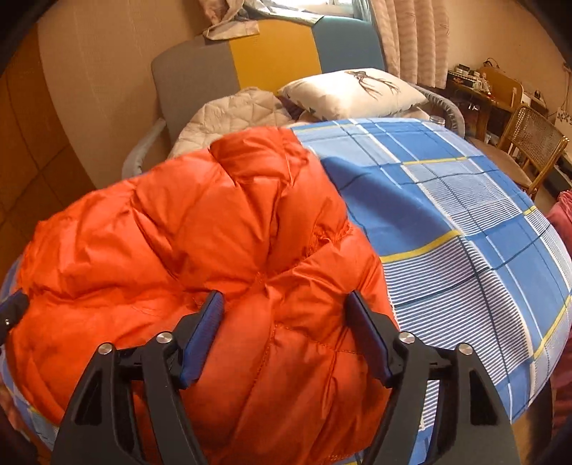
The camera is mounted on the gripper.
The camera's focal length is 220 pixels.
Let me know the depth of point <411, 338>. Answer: The camera is 2.7 in from point <411, 338>.
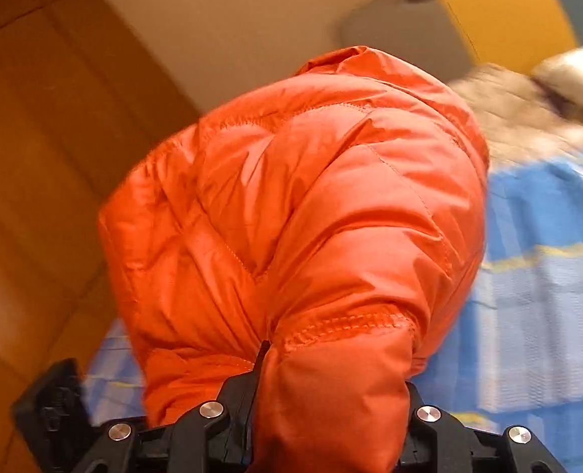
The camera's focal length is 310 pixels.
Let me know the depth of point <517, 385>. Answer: The camera is 6.5 in from point <517, 385>.
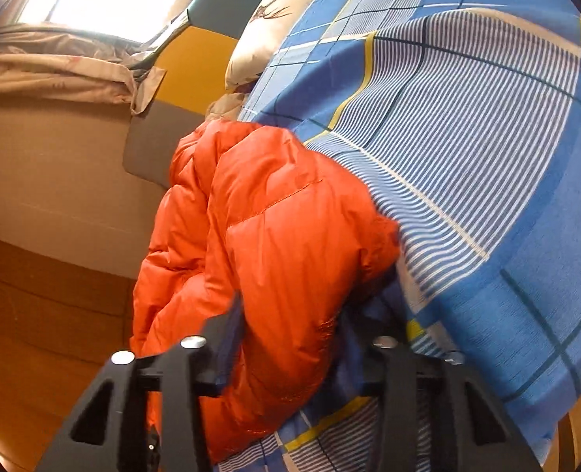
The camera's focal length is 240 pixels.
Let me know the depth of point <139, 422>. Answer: The camera is 1.9 in from point <139, 422>.
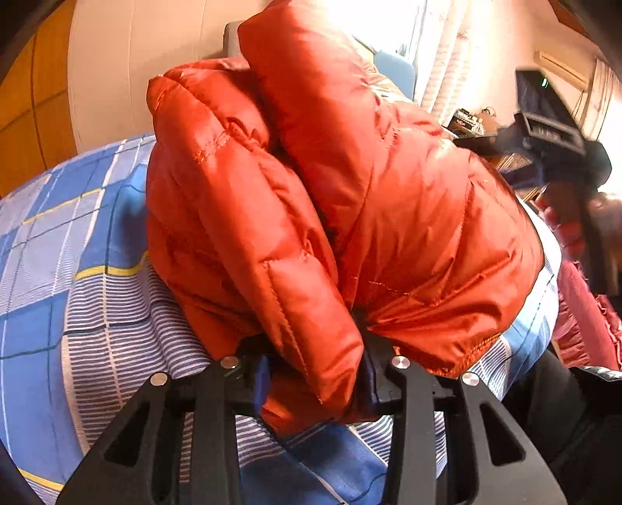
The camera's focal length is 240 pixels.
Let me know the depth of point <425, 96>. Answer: The camera is 48.0 in from point <425, 96>.
